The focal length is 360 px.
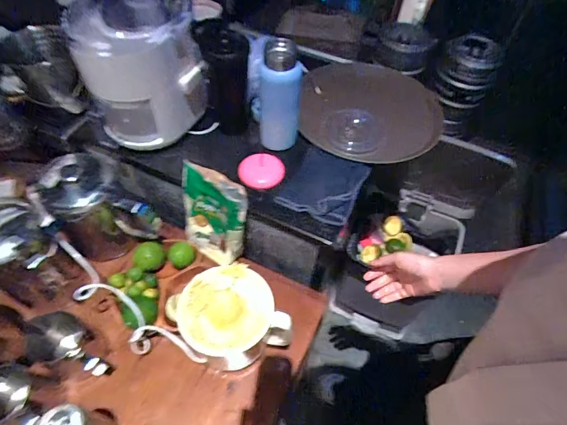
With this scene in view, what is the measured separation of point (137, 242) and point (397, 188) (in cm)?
76.3

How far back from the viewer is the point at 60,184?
600mm

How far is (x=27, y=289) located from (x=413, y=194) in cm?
98.9

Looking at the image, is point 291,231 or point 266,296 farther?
point 291,231

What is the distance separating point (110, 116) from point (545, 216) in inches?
46.59

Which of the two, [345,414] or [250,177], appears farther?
[345,414]

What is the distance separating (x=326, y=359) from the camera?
1219mm

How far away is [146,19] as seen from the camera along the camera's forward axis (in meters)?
0.593

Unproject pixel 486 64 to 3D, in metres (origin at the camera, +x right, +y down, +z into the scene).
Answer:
(0.670, -0.488, 1.185)

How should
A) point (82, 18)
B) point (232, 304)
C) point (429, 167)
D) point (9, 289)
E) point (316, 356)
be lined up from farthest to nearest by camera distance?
point (316, 356) > point (429, 167) > point (82, 18) > point (9, 289) > point (232, 304)

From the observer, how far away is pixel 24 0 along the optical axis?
682mm

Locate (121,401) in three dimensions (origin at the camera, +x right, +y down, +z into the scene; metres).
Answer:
(-0.263, 0.307, 0.584)

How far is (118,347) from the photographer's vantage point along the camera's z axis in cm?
62.6

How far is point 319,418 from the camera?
1120mm

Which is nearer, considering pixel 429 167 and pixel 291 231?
pixel 291 231

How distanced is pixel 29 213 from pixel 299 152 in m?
0.461

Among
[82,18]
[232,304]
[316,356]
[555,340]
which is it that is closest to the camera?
[555,340]

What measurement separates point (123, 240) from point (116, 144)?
0.619 ft

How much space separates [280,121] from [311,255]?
0.270 m

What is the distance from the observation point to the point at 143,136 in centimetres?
67.5

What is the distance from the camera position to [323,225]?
0.631 metres

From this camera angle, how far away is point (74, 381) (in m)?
0.590

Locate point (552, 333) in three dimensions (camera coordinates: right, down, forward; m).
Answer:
(0.170, 0.076, 0.227)
